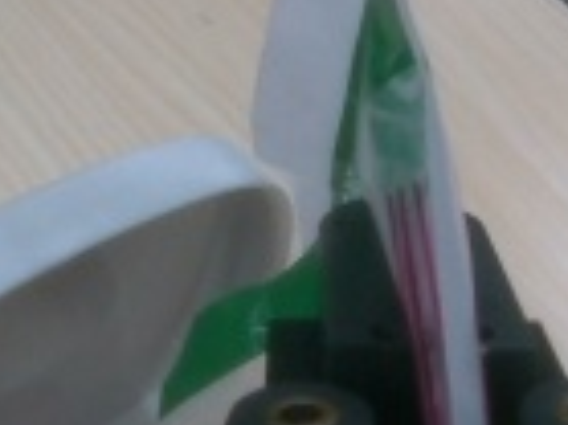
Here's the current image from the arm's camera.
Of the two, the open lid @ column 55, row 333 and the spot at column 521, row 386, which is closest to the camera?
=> The spot at column 521, row 386.
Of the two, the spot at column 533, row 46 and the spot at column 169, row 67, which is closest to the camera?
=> The spot at column 169, row 67.
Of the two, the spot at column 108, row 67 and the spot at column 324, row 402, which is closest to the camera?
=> The spot at column 324, row 402.
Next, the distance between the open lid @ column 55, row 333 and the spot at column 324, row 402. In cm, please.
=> 6.2cm.
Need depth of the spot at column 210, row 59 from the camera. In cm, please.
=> 39.5cm.
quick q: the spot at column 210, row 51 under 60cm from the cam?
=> Yes.
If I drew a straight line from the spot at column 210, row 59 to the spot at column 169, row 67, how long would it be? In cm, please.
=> 2.0cm.
